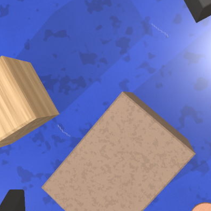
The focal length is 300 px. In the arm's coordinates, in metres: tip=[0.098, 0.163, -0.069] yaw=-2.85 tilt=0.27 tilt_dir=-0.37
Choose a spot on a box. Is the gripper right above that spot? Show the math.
Box: at (119, 164)
Spot straight below the gripper: (128, 185)
Gap right in the image: about -0.003 m
Gap up in the image: about 0.010 m
Image right, in the arm's axes = (cos(yaw), sin(yaw)) = (cos(-2.85), sin(-2.85)) = (-0.958, -0.287)
Image up, in the arm's axes = (-sin(yaw), cos(yaw)) = (0.287, -0.958)
Move = gap right * image right + gap up * image up = -0.003 * (-0.958, -0.287) + 0.010 * (0.287, -0.958) = (0.006, -0.009) m
Goal = tip + move = (0.098, 0.163) + (0.006, -0.009) = (0.104, 0.154) m
Length of the move = sqrt(0.006^2 + (-0.009)^2) = 0.011 m
Lined up (within 0.02 m)? 0.011 < 0.02, so yes
